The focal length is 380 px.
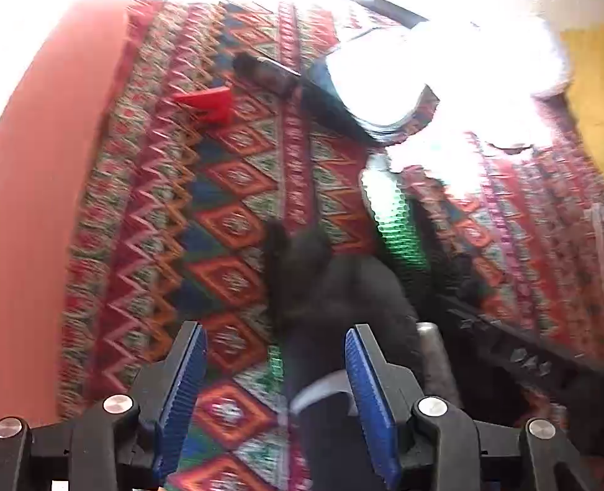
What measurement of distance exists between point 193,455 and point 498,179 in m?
0.385

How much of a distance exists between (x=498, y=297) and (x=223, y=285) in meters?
0.223

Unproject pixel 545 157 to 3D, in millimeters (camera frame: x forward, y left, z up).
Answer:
(469, -361, 123)

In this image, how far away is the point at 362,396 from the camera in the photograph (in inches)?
3.64

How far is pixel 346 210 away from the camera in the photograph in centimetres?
26.9

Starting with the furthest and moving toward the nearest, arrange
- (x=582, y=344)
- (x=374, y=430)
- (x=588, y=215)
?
(x=588, y=215) → (x=582, y=344) → (x=374, y=430)

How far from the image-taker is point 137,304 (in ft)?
0.611

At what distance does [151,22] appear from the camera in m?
0.322

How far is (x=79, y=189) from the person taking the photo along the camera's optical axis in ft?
0.650

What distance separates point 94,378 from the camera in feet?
0.522

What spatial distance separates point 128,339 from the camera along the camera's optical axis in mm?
175

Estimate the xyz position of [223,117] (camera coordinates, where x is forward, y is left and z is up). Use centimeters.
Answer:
(27.7, 6.0, 9.8)

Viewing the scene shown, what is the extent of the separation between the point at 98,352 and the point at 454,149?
0.364 m

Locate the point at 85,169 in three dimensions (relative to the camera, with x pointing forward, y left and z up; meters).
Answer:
(0.209, 0.135, 0.047)

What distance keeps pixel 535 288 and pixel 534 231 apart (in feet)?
0.245

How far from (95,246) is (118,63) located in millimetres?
177

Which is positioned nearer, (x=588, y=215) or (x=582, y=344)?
(x=582, y=344)

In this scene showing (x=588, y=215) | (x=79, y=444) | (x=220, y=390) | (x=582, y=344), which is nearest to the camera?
(x=79, y=444)

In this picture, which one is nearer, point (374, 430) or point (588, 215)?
point (374, 430)

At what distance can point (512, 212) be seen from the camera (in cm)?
35.6

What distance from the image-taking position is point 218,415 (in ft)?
0.576

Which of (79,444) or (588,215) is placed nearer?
(79,444)

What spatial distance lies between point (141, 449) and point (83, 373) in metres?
0.124
